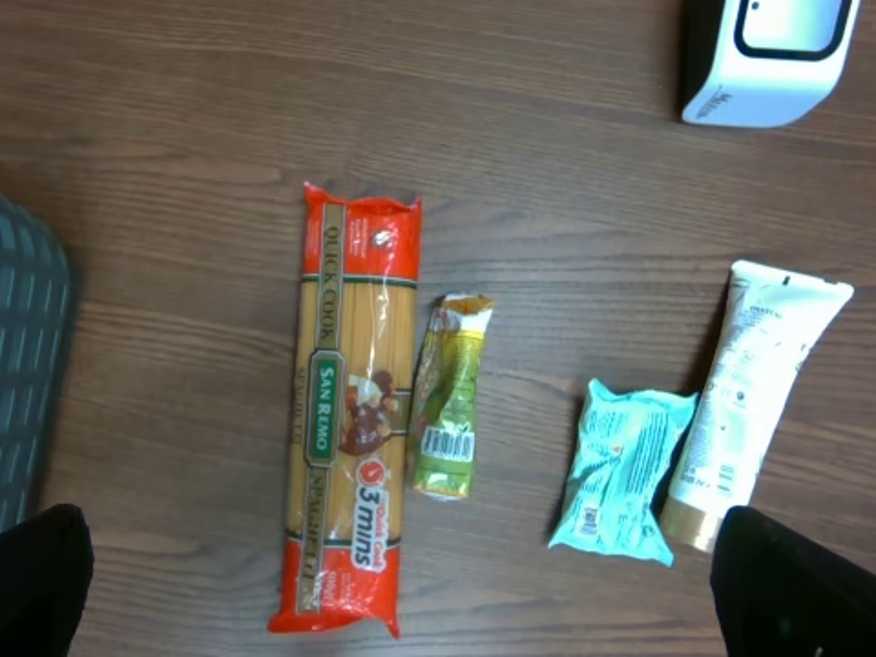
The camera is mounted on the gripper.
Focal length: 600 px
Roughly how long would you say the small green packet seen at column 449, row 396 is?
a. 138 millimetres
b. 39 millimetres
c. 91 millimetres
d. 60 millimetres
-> a.
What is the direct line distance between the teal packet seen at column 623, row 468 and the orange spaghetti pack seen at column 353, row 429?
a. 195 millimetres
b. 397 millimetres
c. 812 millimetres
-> a.
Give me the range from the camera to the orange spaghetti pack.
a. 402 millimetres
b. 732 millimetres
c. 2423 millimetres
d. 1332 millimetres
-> a.
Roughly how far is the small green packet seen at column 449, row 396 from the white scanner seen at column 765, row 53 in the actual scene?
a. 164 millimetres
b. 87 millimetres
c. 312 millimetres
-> c.
